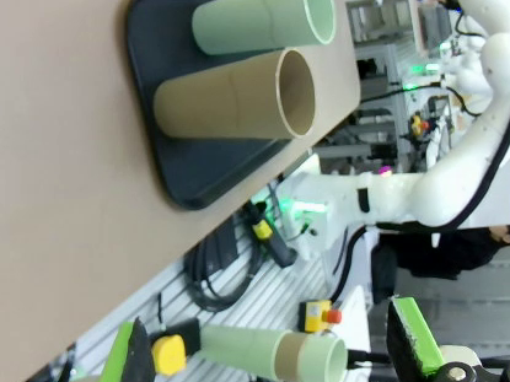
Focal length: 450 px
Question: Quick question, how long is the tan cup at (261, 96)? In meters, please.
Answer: About 0.167 metres.

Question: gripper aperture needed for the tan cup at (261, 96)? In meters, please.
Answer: About 0.072 metres.

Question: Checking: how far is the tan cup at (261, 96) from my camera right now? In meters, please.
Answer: About 0.392 metres.

